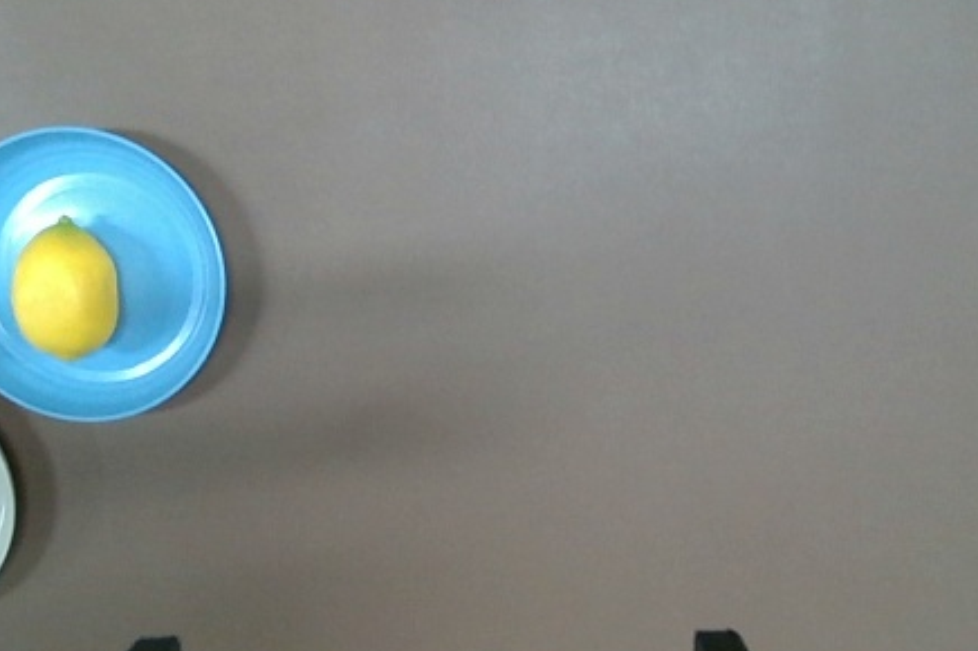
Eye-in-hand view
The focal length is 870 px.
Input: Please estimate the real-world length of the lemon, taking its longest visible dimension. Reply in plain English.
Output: About 9.0 cm, I think.
